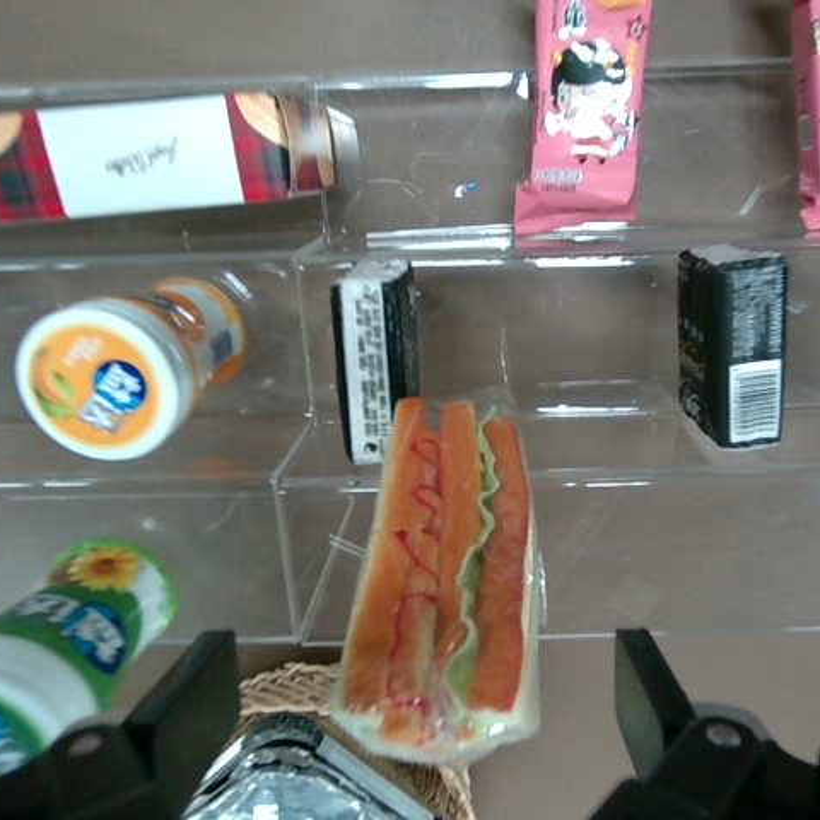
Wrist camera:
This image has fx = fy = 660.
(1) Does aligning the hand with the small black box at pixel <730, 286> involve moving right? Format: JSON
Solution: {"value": true}
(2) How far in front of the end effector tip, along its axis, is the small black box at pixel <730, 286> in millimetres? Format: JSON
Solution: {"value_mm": 95}
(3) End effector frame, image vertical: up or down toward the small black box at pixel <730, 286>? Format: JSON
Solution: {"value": "up"}
